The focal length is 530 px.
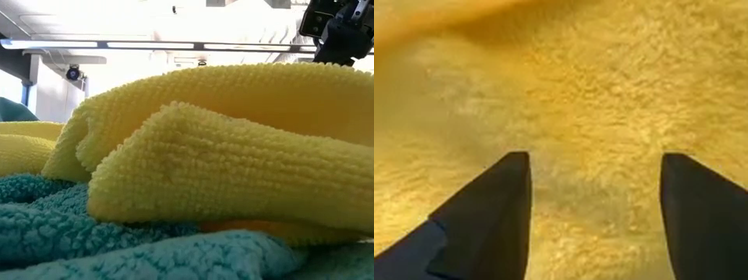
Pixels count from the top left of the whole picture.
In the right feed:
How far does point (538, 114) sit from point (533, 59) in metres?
0.014

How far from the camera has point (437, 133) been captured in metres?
0.136

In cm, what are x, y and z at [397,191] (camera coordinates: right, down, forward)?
(-4.3, 1.3, 14.0)

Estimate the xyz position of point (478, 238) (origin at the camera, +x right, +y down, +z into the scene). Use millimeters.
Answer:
(-11, 13, 70)

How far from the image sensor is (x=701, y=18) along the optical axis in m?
0.141

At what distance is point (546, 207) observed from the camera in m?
0.142

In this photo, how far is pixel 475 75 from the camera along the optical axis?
133 millimetres

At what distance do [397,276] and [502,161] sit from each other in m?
0.042

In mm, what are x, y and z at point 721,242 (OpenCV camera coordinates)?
(23, 14, 77)

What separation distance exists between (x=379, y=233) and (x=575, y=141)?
5.8cm

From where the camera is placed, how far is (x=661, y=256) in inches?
5.70

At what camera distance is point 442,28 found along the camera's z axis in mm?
125

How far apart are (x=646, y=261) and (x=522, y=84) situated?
58 millimetres

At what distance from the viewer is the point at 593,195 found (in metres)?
0.138

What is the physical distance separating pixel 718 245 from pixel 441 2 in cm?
8.2

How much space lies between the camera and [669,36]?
0.139 meters

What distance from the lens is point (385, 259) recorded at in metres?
0.065

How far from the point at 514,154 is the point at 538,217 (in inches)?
1.66
